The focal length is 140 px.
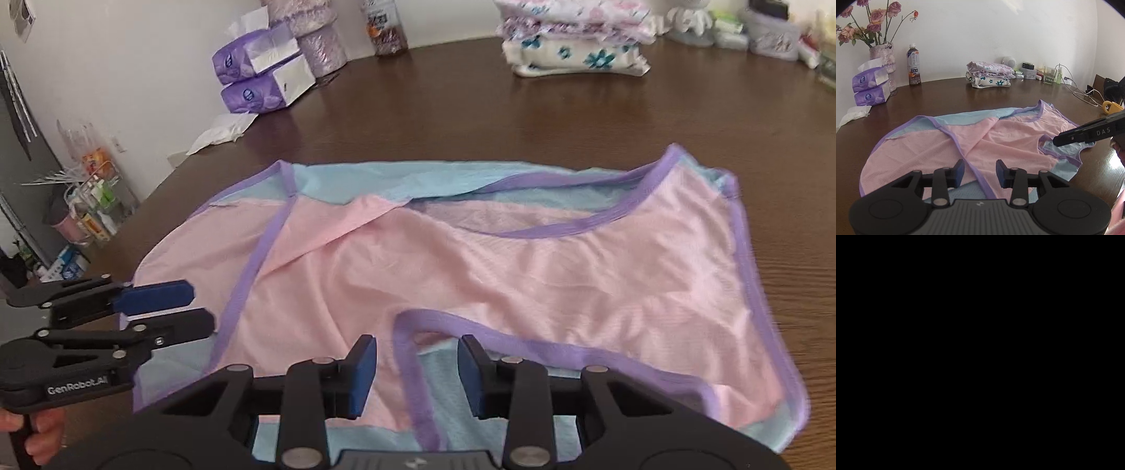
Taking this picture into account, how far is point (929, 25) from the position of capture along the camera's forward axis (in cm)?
48.2

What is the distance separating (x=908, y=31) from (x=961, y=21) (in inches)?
10.86

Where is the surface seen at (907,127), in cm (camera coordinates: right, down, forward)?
(-16.8, -0.7, 28.0)

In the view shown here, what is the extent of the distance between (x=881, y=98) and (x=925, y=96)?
178 millimetres

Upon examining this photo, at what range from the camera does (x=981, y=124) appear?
0.29m

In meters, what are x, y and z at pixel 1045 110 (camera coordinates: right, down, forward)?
(0.201, -0.061, 0.378)

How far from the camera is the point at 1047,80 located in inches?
28.20

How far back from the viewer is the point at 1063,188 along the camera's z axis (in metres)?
0.06

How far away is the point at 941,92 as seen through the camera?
1.614 feet

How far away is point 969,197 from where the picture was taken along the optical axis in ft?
0.54

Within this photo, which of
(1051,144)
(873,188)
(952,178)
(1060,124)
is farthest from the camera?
(1060,124)

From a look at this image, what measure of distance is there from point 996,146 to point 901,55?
642mm

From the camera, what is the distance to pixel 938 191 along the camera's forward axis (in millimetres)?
68

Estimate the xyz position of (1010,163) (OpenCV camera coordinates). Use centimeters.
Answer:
(4.9, 5.3, 21.2)

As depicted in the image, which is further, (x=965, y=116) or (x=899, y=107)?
(x=899, y=107)

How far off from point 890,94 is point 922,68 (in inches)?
8.57

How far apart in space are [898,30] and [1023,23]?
725 mm

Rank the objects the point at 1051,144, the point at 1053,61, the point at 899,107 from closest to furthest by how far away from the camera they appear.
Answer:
the point at 1051,144 < the point at 899,107 < the point at 1053,61

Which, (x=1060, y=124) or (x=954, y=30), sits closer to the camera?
(x=1060, y=124)

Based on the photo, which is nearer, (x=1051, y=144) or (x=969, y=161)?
(x=969, y=161)

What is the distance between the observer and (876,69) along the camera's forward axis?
335 mm

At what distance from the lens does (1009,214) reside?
0.164 ft

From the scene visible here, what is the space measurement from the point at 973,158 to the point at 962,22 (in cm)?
68.8
